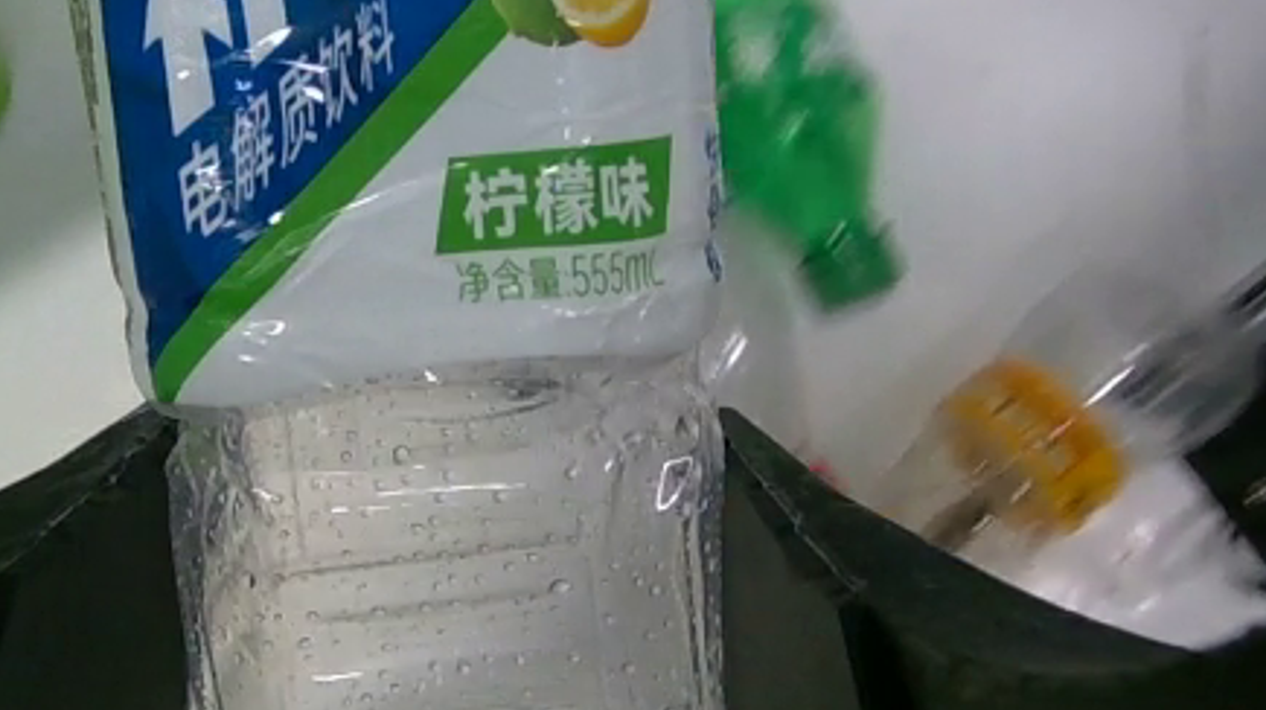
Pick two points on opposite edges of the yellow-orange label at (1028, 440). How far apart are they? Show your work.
True size ≈ 5.4 cm
Edge pixels: (973, 379), (1094, 513)
Size in pixels = √((1094 − 973)² + (513 − 379)²) = 181 px
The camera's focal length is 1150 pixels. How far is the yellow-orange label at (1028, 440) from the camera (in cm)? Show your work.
Distance from the camera = focal length × true size ÷ size in pixels = 1150 × 5.4 ÷ 181 = 34.3 cm
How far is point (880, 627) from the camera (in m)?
0.077
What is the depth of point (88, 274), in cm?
39.8
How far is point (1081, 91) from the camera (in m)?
0.440
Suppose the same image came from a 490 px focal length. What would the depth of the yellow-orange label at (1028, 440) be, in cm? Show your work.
Distance from the camera = focal length × true size ÷ size in pixels = 490 × 5.4 ÷ 181 = 14.6 cm
